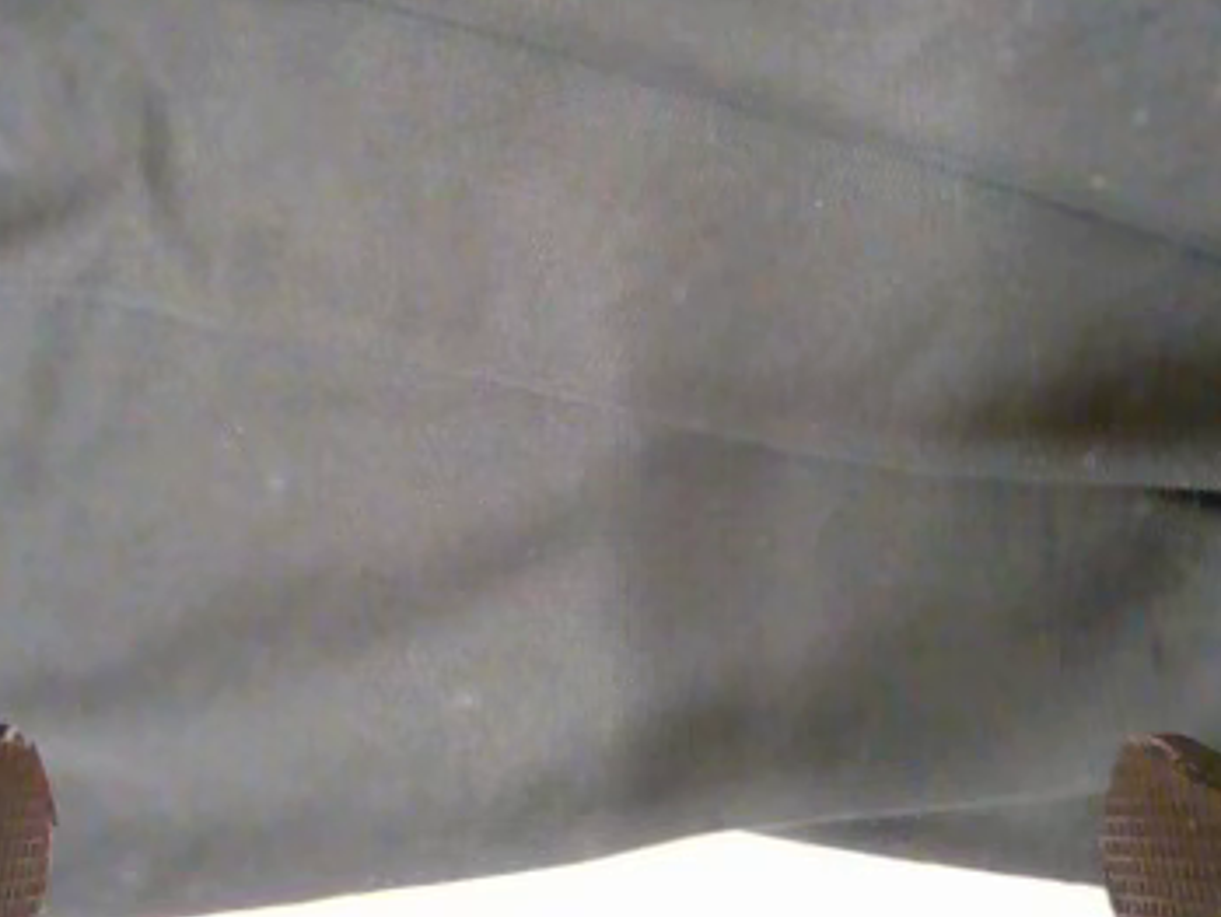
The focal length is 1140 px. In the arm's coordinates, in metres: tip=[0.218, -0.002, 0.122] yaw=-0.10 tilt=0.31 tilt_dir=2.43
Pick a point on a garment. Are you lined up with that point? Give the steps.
Garment: pixel (558, 306)
Going straight down, the gripper lands at: (752, 390)
Gap right in the picture ≈ -0.039 m
Gap up in the picture ≈ 0.014 m
Picture right, in the arm's axes = (cos(yaw), sin(yaw)) = (cos(-0.10), sin(-0.10)) = (0.995, -0.100)
Picture up, in the arm's axes = (-sin(yaw), cos(yaw)) = (0.100, 0.995)
Move = gap right · picture right + gap up · picture up = -0.039 · (0.995, -0.100) + 0.014 · (0.100, 0.995) = (-0.037, 0.018) m
New position = tip + move = (0.218, -0.002) + (-0.037, 0.018) = (0.181, 0.016) m
Distance to move = √((-0.037)² + 0.018²) = 0.041 m
Lined up (within 0.02 m)? 0.041 ≥ 0.02, so no
